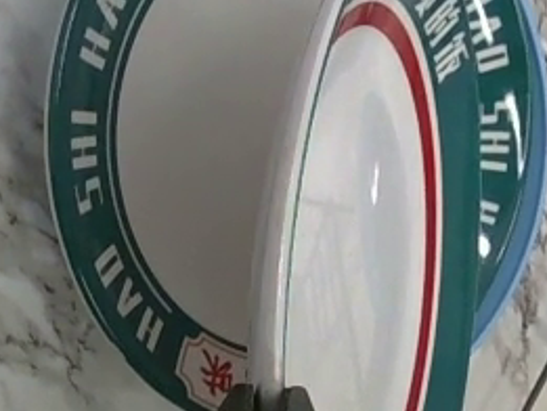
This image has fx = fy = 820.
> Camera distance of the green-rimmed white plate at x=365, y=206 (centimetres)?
21.2
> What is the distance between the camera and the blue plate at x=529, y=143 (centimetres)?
33.1
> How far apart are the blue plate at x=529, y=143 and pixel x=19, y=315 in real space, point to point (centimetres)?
20.5
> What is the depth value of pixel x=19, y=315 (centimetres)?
25.8
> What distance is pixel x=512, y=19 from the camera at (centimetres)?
31.9
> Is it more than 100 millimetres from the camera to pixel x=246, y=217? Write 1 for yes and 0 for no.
1
